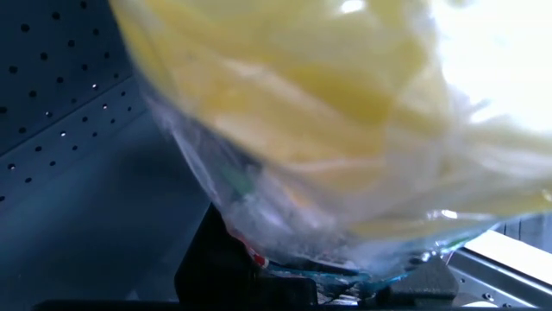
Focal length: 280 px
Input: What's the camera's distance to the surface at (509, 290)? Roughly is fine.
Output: 16 inches
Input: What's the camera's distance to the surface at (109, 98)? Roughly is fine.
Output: 12 inches
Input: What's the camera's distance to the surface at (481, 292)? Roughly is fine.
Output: 16 inches
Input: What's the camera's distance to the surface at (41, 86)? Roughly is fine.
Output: 10 inches
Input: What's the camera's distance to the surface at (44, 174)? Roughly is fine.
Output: 11 inches
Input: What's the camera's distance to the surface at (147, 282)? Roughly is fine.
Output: 10 inches
